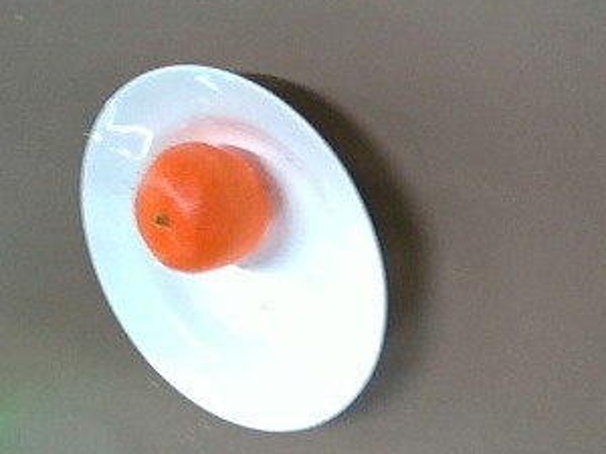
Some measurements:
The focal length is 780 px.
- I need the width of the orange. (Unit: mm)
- 72 mm
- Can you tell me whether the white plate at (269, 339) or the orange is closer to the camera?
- the orange
